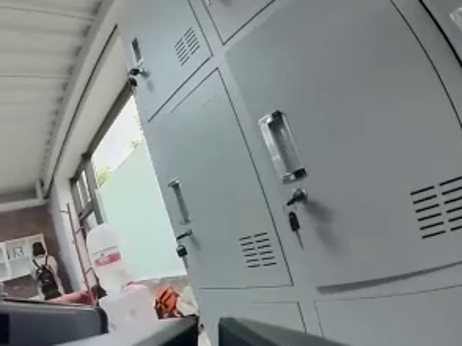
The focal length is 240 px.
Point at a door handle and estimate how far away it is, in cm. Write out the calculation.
Pixel: (283, 145)
Endpoints: (269, 114), (294, 182)
Size in pixels = √((294 - 269)² + (182 - 114)²) = 72 px
True size ≈ 11.1 cm
Depth = focal length × true size / size in pixels = 240 × 11.1 / 72 = 37.0 cm
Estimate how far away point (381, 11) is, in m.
0.211
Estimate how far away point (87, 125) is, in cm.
273.4
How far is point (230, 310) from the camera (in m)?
0.500
